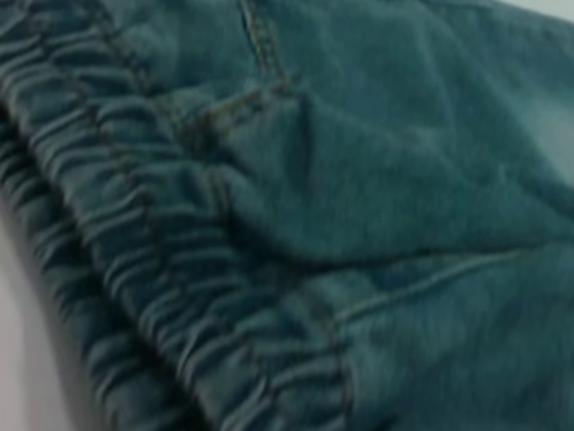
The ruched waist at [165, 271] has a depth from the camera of 242 mm.
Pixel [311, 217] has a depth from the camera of 272 mm.
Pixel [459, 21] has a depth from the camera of 434 mm.
